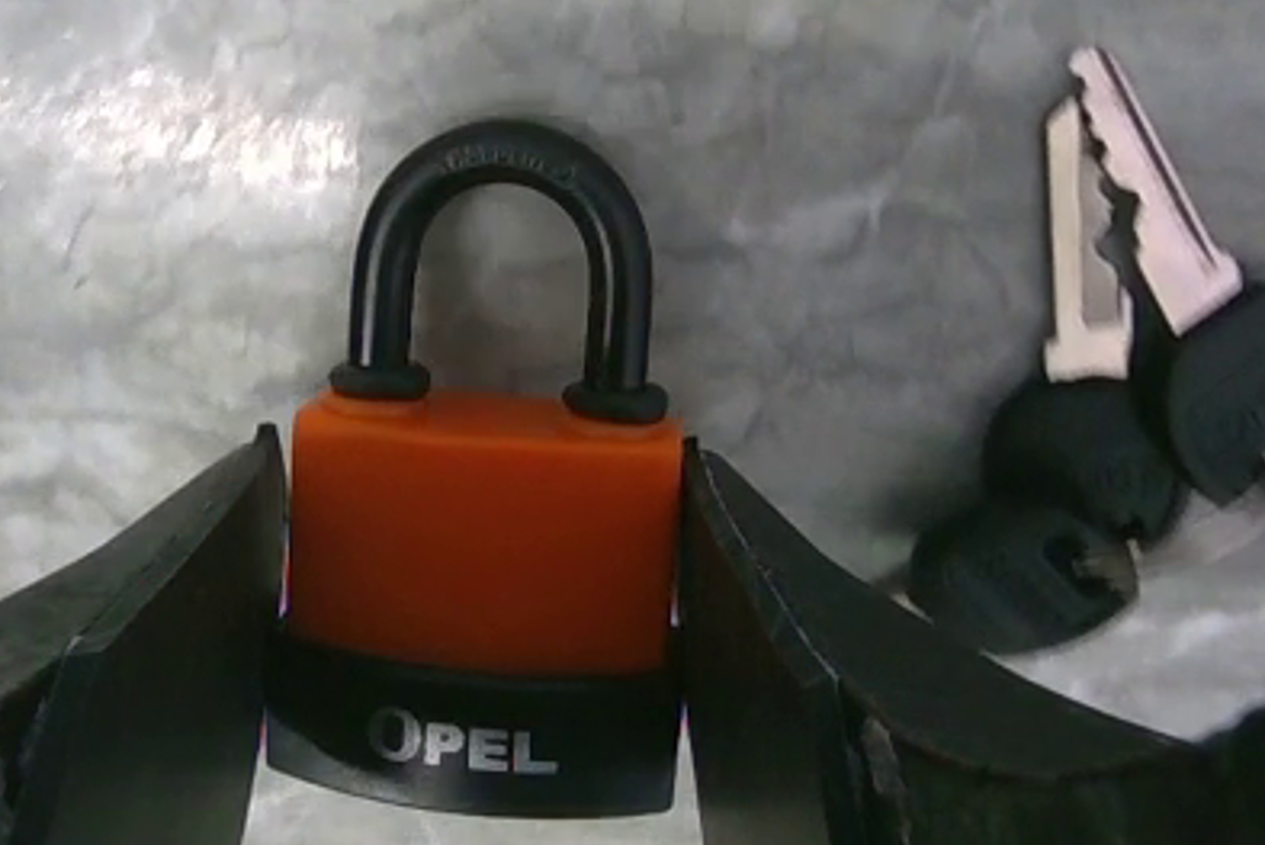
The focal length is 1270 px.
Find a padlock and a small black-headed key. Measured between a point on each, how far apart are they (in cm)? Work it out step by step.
Padlock: pixel (473, 657), depth ≈ 13.0 cm
Small black-headed key: pixel (1016, 576), depth ≈ 14.2 cm
Offset in the image plane ≈ 6.1 cm
Depth offset = 14.2 − 13.0 = 1.2 cm
Straight-line distance = √(offset in the image plane² + depth offset²) = √(6.1² + 1.2²) = 6.2 cm
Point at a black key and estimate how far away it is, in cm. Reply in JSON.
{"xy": [1263, 383], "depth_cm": 13.0}
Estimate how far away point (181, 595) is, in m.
0.100
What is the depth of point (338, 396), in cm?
13.4
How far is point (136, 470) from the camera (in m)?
0.164
